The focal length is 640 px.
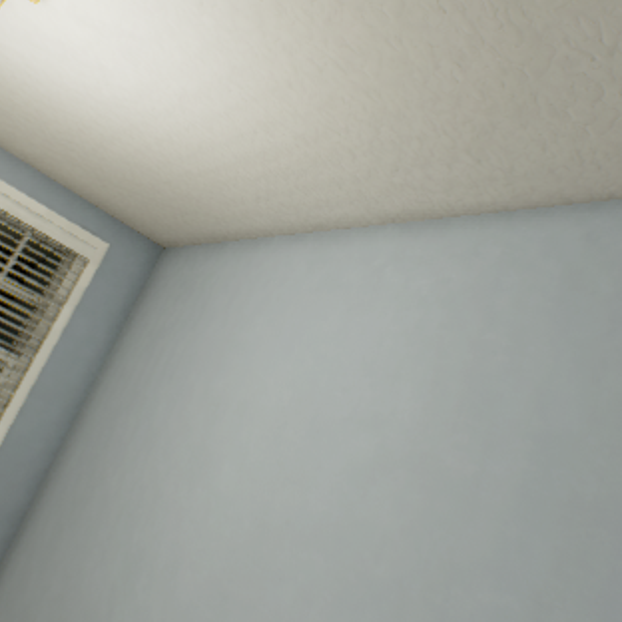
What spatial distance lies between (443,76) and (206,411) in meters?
1.63

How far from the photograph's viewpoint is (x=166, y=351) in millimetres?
3065

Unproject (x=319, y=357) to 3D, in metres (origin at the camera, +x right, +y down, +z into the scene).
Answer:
(0.02, 0.14, 2.20)

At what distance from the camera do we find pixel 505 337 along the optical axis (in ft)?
5.57

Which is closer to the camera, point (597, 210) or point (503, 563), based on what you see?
point (503, 563)

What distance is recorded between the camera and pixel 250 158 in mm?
2179

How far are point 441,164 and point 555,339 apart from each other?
547 millimetres

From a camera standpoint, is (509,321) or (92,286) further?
(92,286)

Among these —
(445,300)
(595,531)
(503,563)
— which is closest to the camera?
(595,531)

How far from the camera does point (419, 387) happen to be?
1831 millimetres

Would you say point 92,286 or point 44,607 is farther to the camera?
point 92,286

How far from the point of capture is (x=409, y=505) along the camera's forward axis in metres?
1.69

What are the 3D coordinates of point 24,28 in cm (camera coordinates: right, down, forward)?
(-93, -92, 189)

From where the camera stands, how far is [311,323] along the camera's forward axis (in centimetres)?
232

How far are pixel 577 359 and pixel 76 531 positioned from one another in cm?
228

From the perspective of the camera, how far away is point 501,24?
1215 millimetres

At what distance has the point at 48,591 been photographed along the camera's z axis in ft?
9.23

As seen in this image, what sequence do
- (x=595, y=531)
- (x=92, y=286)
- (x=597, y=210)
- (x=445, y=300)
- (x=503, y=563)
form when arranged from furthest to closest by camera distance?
(x=92, y=286) → (x=445, y=300) → (x=597, y=210) → (x=503, y=563) → (x=595, y=531)

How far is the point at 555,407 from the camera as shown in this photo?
1522 mm

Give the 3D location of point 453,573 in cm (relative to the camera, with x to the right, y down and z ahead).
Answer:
(30, 56, 153)

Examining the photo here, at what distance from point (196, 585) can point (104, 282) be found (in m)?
1.90

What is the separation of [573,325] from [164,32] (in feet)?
4.22

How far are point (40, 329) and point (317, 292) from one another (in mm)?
1753
